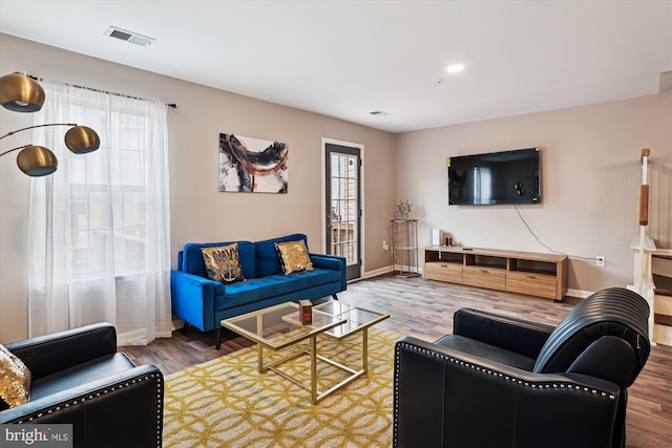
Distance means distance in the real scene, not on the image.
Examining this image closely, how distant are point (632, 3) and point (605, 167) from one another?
2.74 metres

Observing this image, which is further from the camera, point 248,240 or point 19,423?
point 248,240

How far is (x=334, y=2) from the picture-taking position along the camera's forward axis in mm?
2223

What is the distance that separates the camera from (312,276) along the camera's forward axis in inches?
156

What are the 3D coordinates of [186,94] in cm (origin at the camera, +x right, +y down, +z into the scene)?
(-155, -134, 362)

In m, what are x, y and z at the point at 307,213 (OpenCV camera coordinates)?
(-0.41, -0.15, 4.91)

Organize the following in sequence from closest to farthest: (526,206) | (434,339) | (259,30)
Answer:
(259,30) → (434,339) → (526,206)

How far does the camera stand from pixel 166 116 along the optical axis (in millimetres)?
3412

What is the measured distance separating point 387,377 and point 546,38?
2.85 meters

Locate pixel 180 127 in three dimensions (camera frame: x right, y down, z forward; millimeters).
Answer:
(-1591, -986, 3568)

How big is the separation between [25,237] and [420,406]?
3.10m

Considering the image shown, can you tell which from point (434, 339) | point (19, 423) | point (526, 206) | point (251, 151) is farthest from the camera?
point (526, 206)

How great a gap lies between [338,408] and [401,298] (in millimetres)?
2608

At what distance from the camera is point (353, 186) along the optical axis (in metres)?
5.68

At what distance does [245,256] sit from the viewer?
12.8ft

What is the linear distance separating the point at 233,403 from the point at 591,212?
477 cm

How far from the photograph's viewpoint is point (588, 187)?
4551mm

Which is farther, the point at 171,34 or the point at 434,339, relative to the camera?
the point at 434,339

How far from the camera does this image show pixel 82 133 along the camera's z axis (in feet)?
5.85

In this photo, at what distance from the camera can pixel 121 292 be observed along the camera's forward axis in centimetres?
319

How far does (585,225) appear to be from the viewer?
4586mm

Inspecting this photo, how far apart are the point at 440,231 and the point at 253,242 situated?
3.15m

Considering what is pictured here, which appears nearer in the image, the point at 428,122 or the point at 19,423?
the point at 19,423
